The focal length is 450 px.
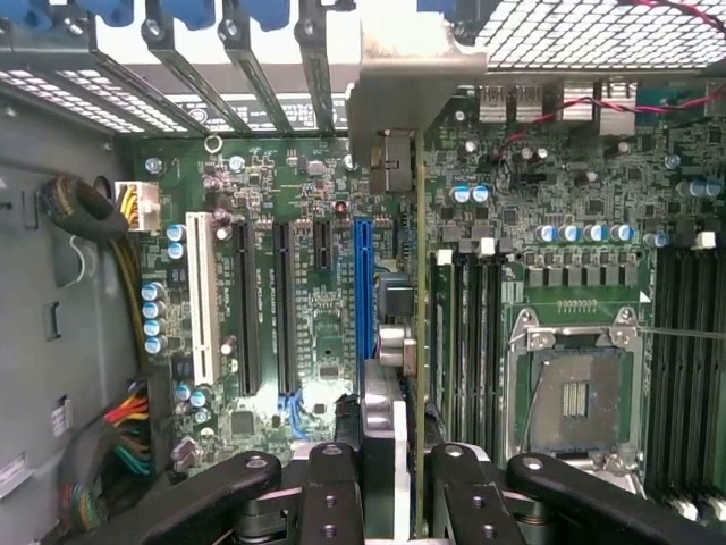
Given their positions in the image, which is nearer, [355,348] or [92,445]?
[92,445]

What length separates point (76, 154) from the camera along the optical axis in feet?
0.619

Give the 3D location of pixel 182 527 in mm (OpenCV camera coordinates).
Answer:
(-32, 44, 79)

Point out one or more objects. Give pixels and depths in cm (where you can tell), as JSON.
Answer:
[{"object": "card", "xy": [420, 341]}, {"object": "motherboard", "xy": [318, 329], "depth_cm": 23.6}]

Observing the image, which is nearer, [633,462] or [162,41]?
[162,41]

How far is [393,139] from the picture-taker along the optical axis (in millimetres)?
122

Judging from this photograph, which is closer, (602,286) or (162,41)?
(162,41)

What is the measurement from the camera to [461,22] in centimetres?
11.6

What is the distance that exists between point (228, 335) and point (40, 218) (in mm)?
99

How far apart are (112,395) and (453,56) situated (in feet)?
0.694

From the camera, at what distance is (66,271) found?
0.182 metres

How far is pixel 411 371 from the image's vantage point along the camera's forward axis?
0.129 m

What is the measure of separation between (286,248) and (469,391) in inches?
4.87

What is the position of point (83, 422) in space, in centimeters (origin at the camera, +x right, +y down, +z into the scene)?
(-12.0, 6.3, 19.1)

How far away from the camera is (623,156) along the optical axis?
0.234 metres

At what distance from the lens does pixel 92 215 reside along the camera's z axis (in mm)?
183

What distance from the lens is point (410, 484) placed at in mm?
112

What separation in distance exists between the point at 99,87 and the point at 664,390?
30.2 centimetres
